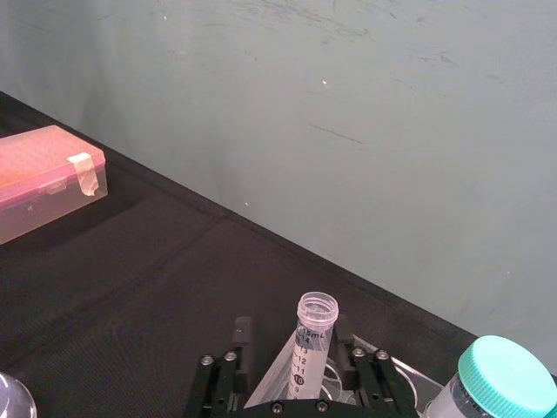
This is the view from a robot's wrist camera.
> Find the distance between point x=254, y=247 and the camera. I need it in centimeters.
35.4 cm.
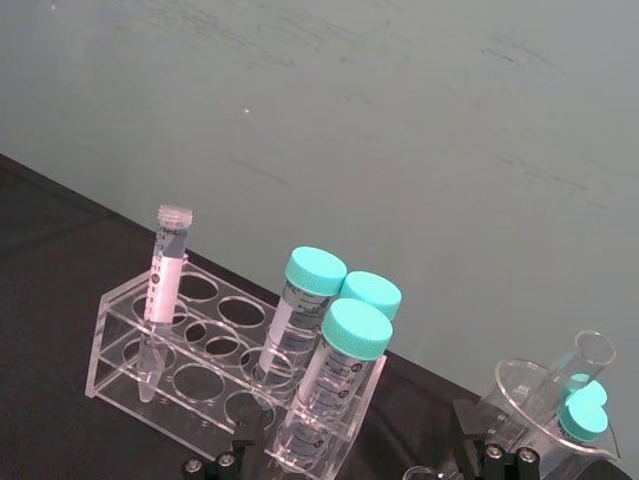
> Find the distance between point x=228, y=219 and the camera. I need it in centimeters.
86.3 cm.
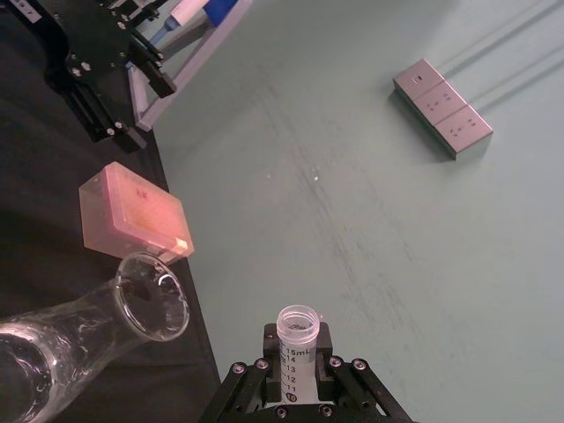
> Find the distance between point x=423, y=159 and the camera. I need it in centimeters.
78.2 cm.
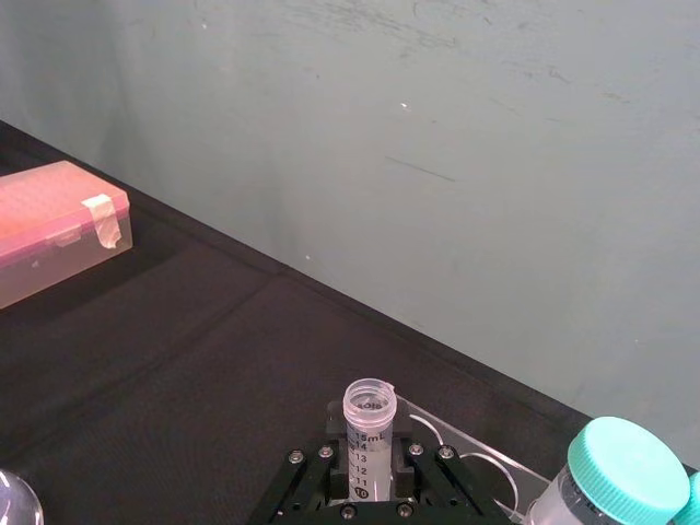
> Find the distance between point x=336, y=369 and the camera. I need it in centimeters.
31.6 cm.
